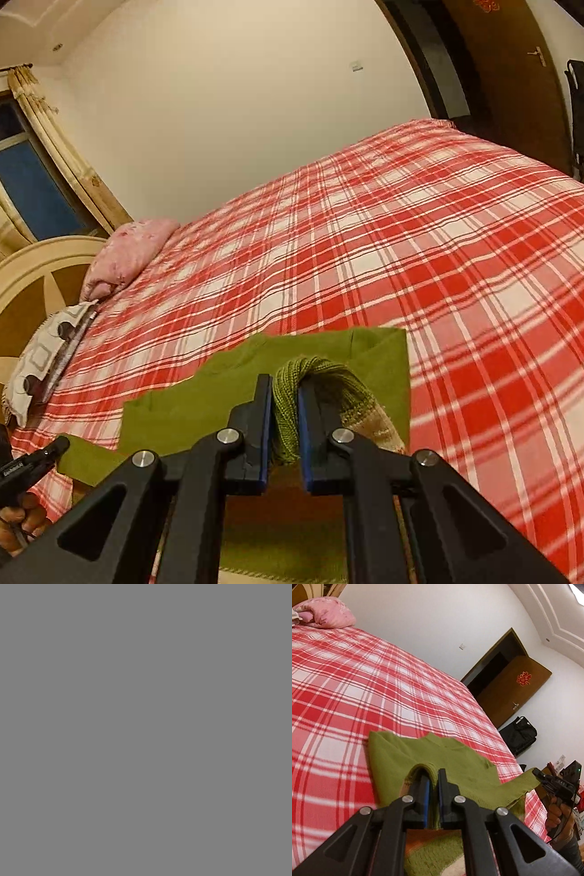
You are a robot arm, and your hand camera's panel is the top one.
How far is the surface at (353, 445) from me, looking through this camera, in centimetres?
Maybe 7 cm.
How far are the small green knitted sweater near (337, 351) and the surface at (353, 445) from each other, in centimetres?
The distance is about 22 cm.
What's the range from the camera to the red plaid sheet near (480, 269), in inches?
About 12 in from the camera.
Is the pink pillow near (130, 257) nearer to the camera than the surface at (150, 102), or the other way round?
The nearer one is the pink pillow near (130, 257).
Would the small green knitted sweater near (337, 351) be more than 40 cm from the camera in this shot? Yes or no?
no
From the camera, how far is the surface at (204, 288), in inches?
I'd say 24 in.
